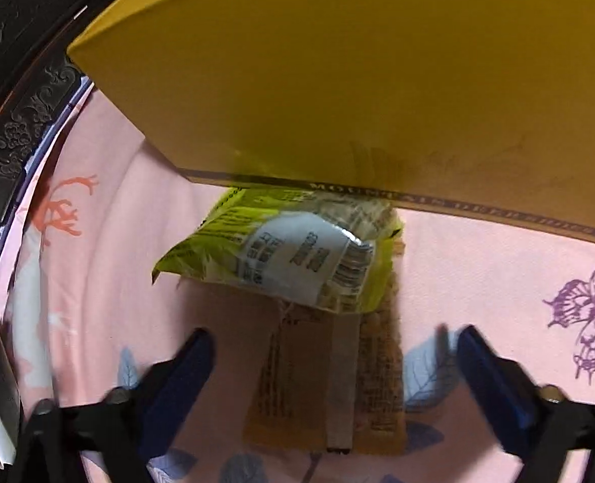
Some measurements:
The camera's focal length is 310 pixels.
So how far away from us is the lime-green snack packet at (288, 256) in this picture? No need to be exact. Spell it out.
Ten centimetres.
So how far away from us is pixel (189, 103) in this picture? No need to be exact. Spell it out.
Eleven centimetres.
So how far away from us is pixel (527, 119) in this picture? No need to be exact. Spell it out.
Seven centimetres.
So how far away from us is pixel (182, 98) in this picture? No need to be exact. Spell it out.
Eleven centimetres.
